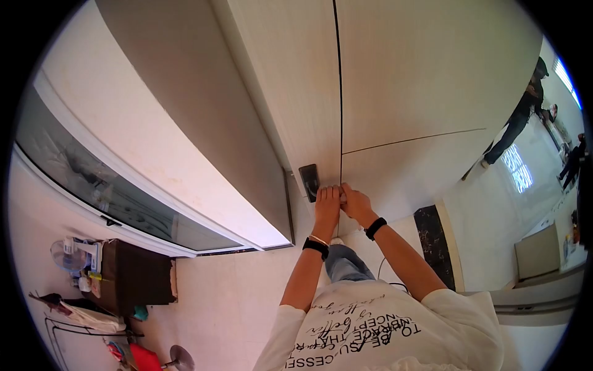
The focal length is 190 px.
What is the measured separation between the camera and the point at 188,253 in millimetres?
1764

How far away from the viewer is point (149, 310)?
1.58 m

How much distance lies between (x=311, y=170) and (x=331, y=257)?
42.11 inches

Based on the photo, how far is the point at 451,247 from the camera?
134.0cm

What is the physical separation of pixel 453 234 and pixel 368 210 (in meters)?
1.52

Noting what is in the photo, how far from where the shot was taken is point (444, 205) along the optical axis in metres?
1.45

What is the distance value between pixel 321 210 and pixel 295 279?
0.21 m

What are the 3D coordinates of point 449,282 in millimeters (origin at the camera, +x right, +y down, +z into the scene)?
(1350, 730, 1231)

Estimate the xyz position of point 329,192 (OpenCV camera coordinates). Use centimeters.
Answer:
(8.3, -2.9, 56.7)

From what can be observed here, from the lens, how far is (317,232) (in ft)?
1.59

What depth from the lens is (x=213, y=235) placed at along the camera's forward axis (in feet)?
5.30

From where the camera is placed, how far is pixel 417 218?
156.2 cm

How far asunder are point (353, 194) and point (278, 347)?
0.45m

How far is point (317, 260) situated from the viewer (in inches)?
17.15

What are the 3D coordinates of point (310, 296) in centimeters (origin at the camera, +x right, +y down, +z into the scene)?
(2.0, 20.6, 38.2)

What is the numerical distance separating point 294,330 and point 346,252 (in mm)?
1141

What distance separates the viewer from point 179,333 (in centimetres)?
145.2

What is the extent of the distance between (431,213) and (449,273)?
62.7cm
